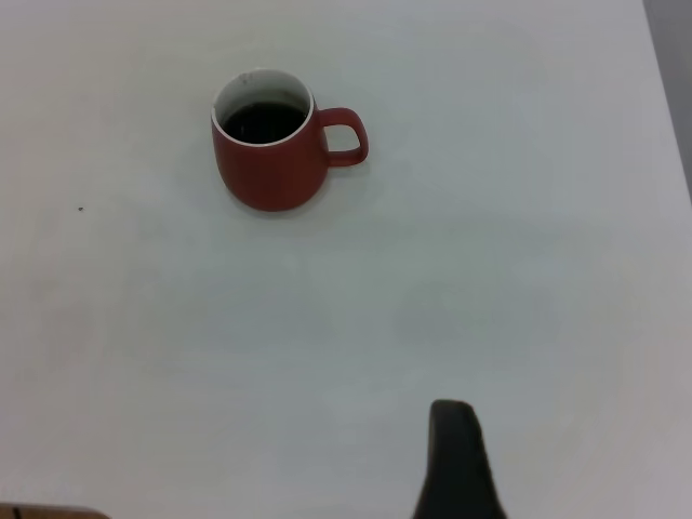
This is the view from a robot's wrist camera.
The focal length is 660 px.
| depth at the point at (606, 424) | 48.0 centimeters. |
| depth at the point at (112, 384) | 50.0 centimeters. |
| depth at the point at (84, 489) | 46.3 centimeters. |
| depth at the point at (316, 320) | 52.3 centimeters. |
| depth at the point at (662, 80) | 64.4 centimeters. |
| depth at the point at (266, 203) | 55.2 centimeters. |
